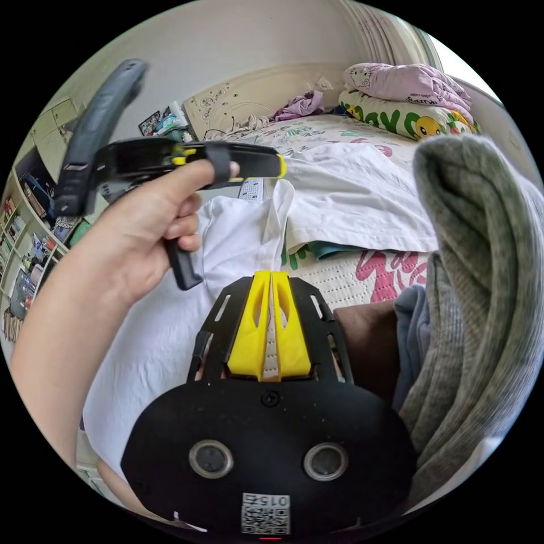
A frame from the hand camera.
Along the viewing direction, how far away is the spot at (358, 227)?
6.5 in
What's the depth of the spot at (292, 171) in this frame?
10.3 in
Camera distance of the spot at (187, 311)?
7.6 in
whats closer to the camera the spot at (209, 251) or the spot at (327, 228)
the spot at (327, 228)
Please report the distance between the lens and the spot at (149, 391).
5.4 in
Please determine how far apart the spot at (327, 228) and the spot at (278, 221) are.
2.6 in
Distance, the spot at (292, 171) to the spot at (358, 227)?
7.1 in
In this image, is the spot at (278, 221) over 20 in away from the camera? (yes/no)
no
